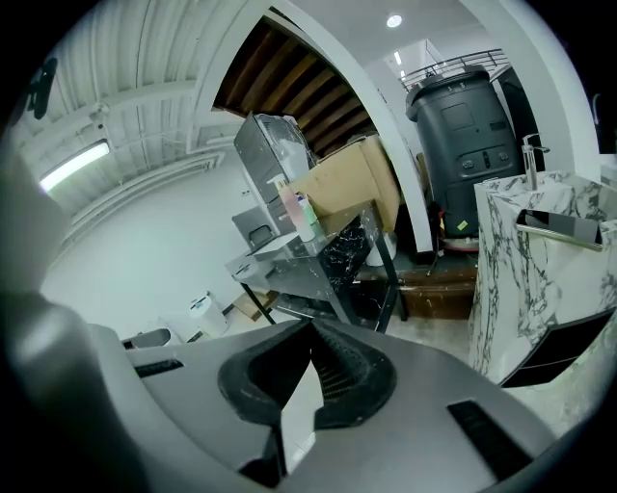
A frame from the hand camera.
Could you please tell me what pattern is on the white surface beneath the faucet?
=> Dark, marble-like veining
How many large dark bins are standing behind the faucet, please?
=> One
What's the depth to the spot at pixel 371,202?
=> Looks like 597 mm.
Does the spot at pixel 301,182 fall at a range of less than 1600 mm from the camera? Yes or no?
=> yes
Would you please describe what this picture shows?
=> A fisheye view past a grey gripper shows a white-walled room with a dark table holding bottles, a cardboard box, a large dark bin and a marble-patterned sink counter.
Tell me the distance from the viewpoint to the bottle at 287,205.
=> That's 441 mm.
I need to know if the spot at pixel 315,174 is closer than 1000 mm to the camera. Yes or no?
=> yes
